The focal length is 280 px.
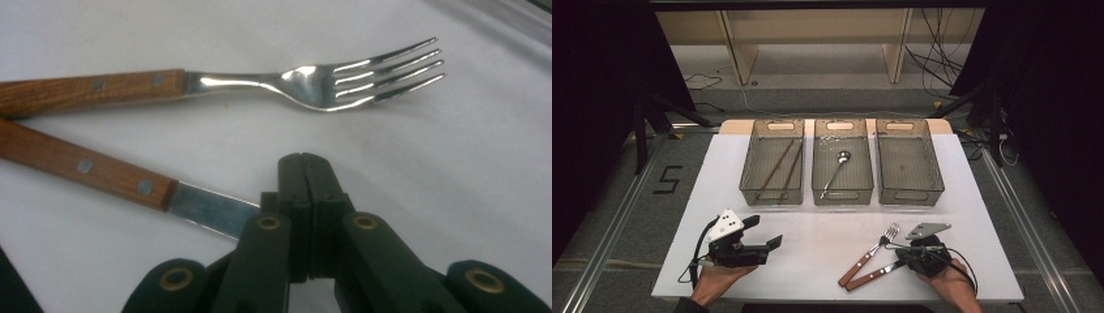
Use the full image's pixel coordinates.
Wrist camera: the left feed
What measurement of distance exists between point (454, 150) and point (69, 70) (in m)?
0.18

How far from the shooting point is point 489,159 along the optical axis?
113 mm

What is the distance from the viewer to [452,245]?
0.10 m

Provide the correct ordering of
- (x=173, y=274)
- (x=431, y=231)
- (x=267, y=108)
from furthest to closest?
1. (x=267, y=108)
2. (x=431, y=231)
3. (x=173, y=274)

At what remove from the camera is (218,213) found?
0.362ft

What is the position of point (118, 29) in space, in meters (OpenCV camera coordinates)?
(-0.084, -0.067, 0.149)

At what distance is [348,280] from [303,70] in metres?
0.09

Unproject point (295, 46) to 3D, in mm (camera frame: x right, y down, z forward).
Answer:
(10, -54, 138)

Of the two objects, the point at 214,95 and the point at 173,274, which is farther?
the point at 214,95

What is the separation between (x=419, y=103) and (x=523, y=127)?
42 millimetres

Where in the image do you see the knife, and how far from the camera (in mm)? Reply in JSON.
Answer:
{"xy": [98, 172], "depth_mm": 111}

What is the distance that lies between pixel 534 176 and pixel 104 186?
0.548 ft

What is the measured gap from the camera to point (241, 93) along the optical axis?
13.1 centimetres

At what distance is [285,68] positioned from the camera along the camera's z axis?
0.439 ft

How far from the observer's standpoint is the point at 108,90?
0.396ft

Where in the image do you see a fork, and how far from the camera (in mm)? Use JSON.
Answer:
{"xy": [260, 81], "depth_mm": 127}

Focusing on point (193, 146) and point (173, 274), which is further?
point (193, 146)

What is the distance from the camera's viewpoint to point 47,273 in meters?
0.11

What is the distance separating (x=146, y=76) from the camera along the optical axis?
12.1cm
